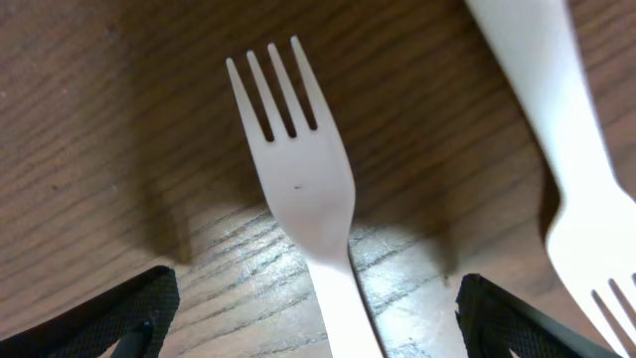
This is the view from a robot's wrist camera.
Query: Which one, up or down in the camera frame, makes the tool point straight at the white plastic utensil at (527, 28)?
Result: Needs to go up.
Query: Which one, up or down in the camera frame, makes the tool point straight at the white plastic fork at (303, 169)?
Result: Needs to go up.
Query: How much left-right adjustment before the fingers are lined up with the white plastic utensil at (527, 28) in centimetres? Roughly is fine.
Result: Something like 5 centimetres to the right.
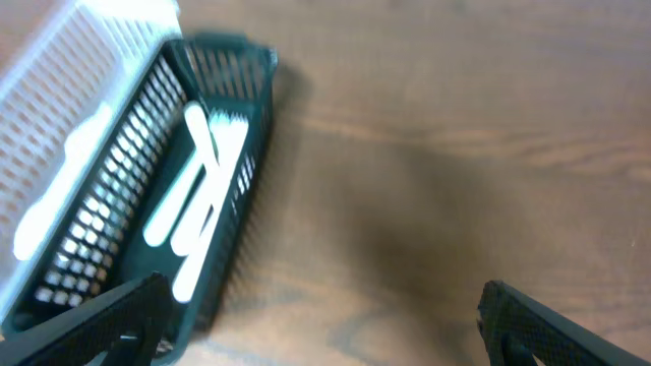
Query: Which one, up or down in the camera frame, makes the tool point straight at the black basket at (211, 69)?
Result: Needs to go up.
Query: How much left-right adjustment before the fingers are lined up with the black basket at (211, 69) in centimetres? Roughly is fine.
Result: Something like 13 centimetres to the left.
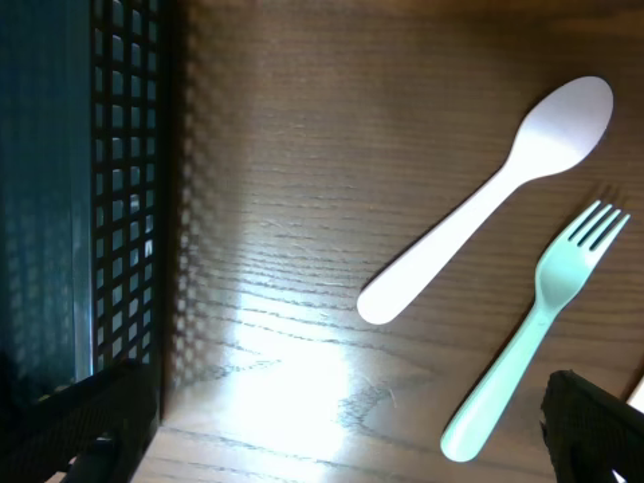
Query: Which one, up or down in the camera frame, makes the tool point straight at the white spoon at (565, 122)?
Result: Needs to go up.
Query: How much left-right adjustment before the fingers are lined up with the white spoon at (565, 122) in centimetres? Roughly is fine.
Result: Something like 10 centimetres to the right.
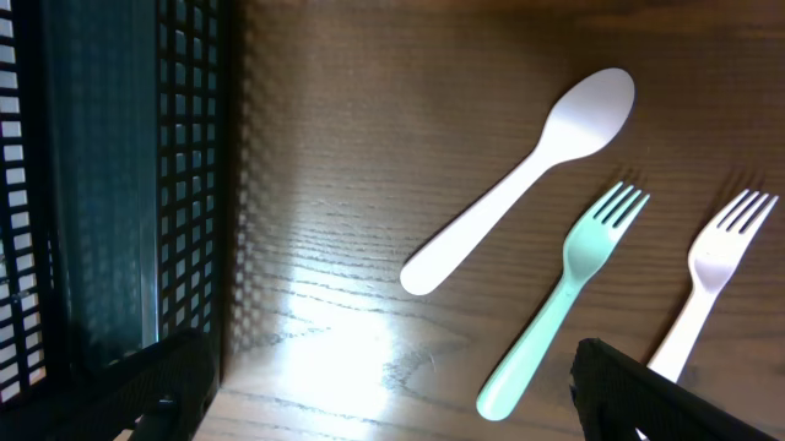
Query: Which one, up or down in the camera frame, makes the tool point straight at the white spoon at (590, 112)?
Result: Needs to go up.
Query: How much left-right adjustment before the fingers are lined up with the white plastic utensil at (720, 244) in centimetres? Roughly is fine.
Result: Something like 18 centimetres to the right.
